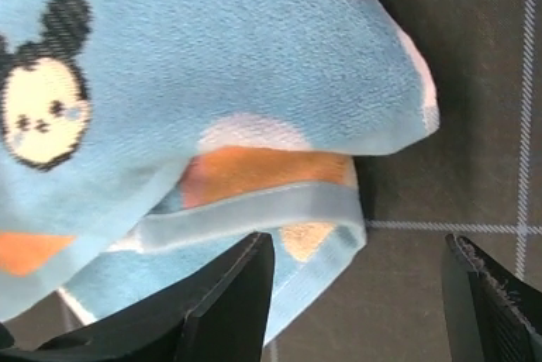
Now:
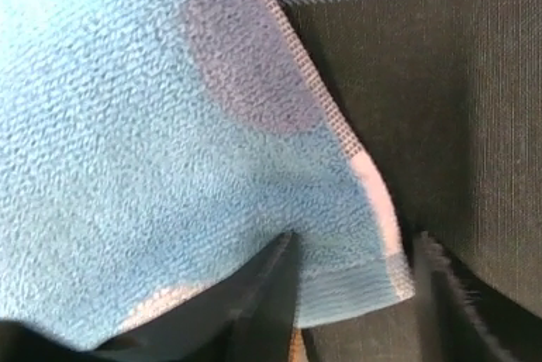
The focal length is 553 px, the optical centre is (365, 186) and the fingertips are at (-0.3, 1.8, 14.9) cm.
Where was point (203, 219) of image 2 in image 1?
[280, 74]
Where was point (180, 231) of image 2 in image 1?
[262, 80]
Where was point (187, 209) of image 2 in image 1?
[269, 62]
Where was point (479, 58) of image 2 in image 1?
out of view
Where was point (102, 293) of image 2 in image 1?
[192, 107]
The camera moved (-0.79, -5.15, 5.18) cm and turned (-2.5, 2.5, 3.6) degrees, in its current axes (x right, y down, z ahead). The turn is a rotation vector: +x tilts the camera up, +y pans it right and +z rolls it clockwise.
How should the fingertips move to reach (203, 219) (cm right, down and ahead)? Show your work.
In image 1: (280, 74)
Lens distortion: small
Without the rotation = (280, 74) rotated by (2.5, -2.5, -3.6) degrees = (246, 54)
Disparity in y = 54 − 219 = -165 px
Pixels from centre = 54 − 186 = -132 px
Depth = (focal length × move down − pixels from centre × move ahead) / disparity = (553 × (-5.15) − (-132) × 5.18) / (-165) = (-2847.95 − (-683.76)) / (-165) = -2164.19 / (-165) = 13.1 cm
Right of the camera = (x − centre x) × depth / focal length = (203 − 365) × 13.1 / 553 = -3.8 cm
Down from the camera = (y − centre y) × depth / focal length = (219 − 186) × 13.1 / 553 = 0.8 cm
From the fingertips = (right, down, depth) − fingertips = (-3.8, 0.8, 13.1) − (-0.3, 1.8, 14.9) = (-3.5, -1.0, -1.8) cm
Between the fingers? no
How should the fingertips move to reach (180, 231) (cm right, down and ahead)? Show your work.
In image 1: (262, 80)
Lens distortion: small
Without the rotation = (262, 80) rotated by (2.5, -2.5, -3.6) degrees = (228, 61)
Disparity in y = 61 − 231 = -170 px
Pixels from centre = 61 − 186 = -125 px
Depth = (focal length × move down − pixels from centre × move ahead) / disparity = (553 × (-5.15) − (-125) × 5.18) / (-170) = (-2847.95 − (-647.5)) / (-170) = -2200.45 / (-170) = 12.9 cm
Right of the camera = (x − centre x) × depth / focal length = (180 − 365) × 12.9 / 553 = -4.3 cm
Down from the camera = (y − centre y) × depth / focal length = (231 − 186) × 12.9 / 553 = 1.0 cm
From the fingertips = (right, down, depth) − fingertips = (-4.3, 1.0, 12.9) − (-0.3, 1.8, 14.9) = (-4.0, -0.8, -2.0) cm
Between the fingers? no
